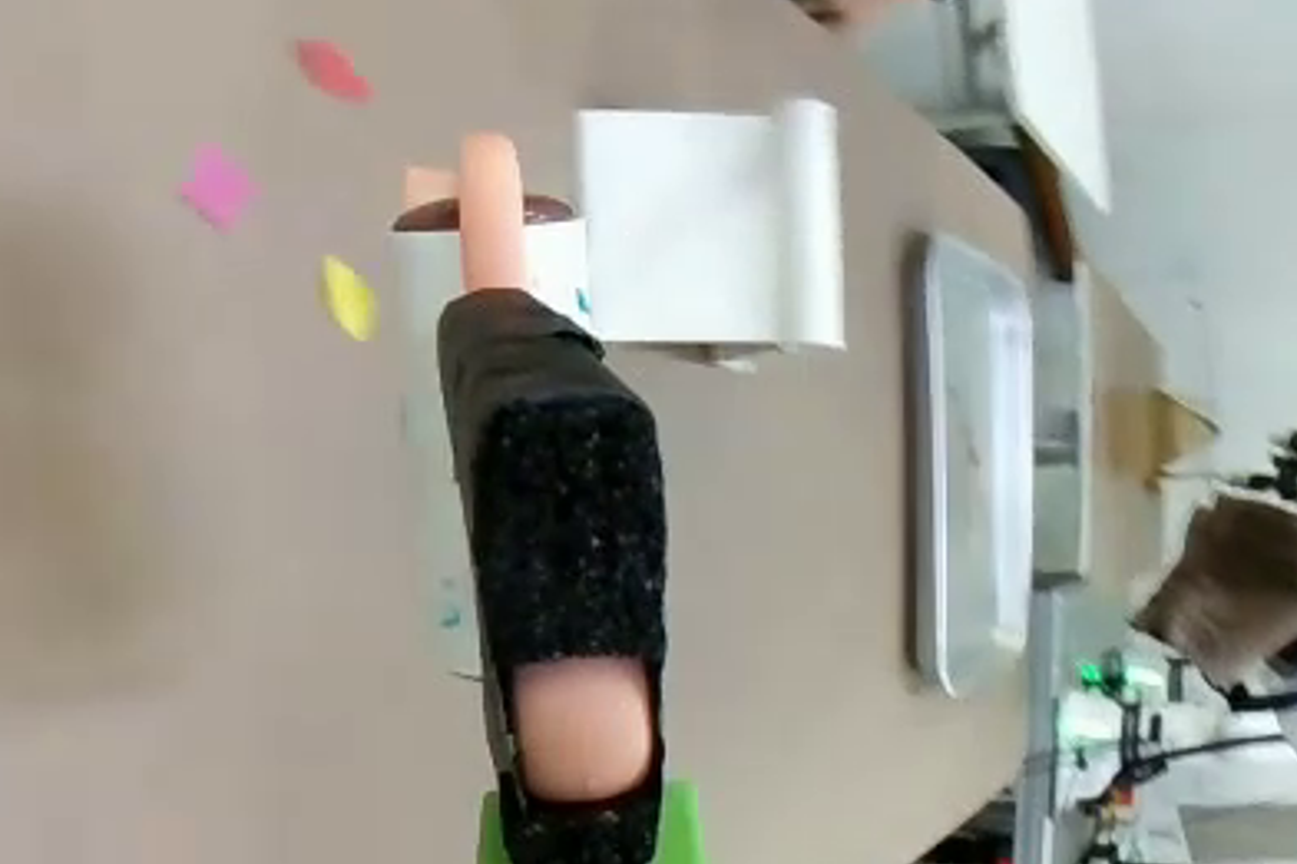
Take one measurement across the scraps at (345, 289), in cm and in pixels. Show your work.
Physical size ≈ 3.0 cm
Edges: (329, 256), (369, 336)
Apparent size = √((369 - 329)² + (336 - 256)²) = 89 px
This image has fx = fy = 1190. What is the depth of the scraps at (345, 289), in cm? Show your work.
Distance = focal length × physical size / apparent size = 1190 × 3.0 / 89 = 40.1 cm
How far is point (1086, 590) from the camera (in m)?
2.253
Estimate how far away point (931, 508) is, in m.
0.863
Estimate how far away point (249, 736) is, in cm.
35.9
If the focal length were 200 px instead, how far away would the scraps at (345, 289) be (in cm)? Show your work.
Distance = focal length × physical size / apparent size = 200 × 3.0 / 89 = 6.7 cm
